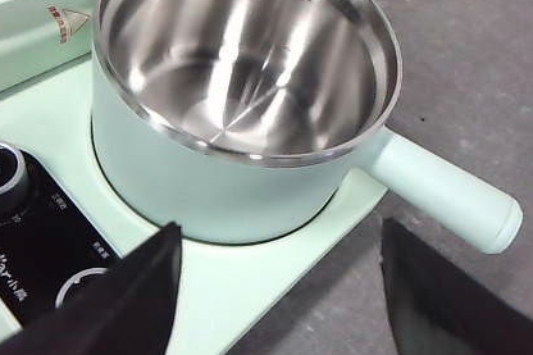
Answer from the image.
What about the steamer near (246, 85), within 20 centimeters of the jaw tips?
A) Yes
B) No
Answer: B
